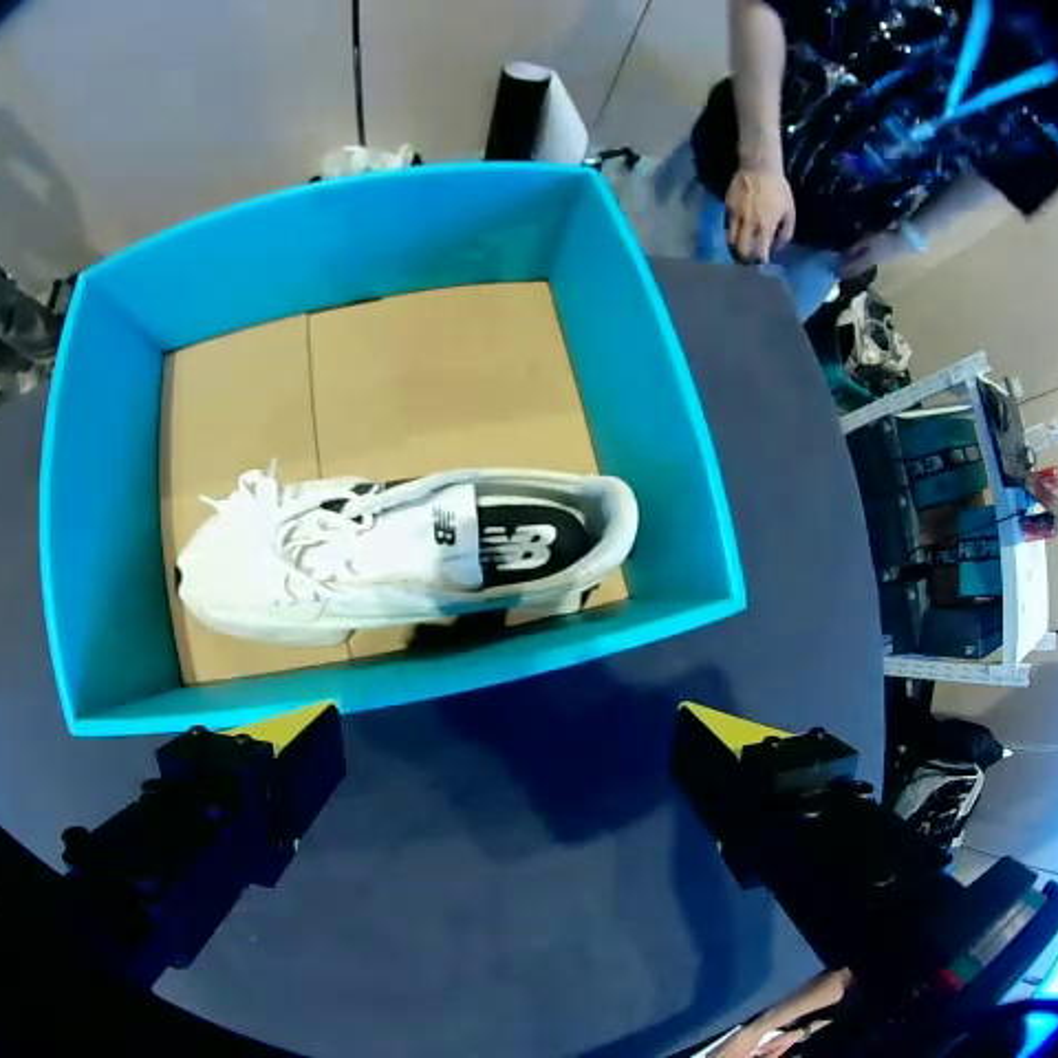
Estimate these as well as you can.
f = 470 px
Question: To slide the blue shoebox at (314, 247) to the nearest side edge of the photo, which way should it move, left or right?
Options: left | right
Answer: left

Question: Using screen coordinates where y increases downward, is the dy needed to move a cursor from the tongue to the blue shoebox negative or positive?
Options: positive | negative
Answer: negative

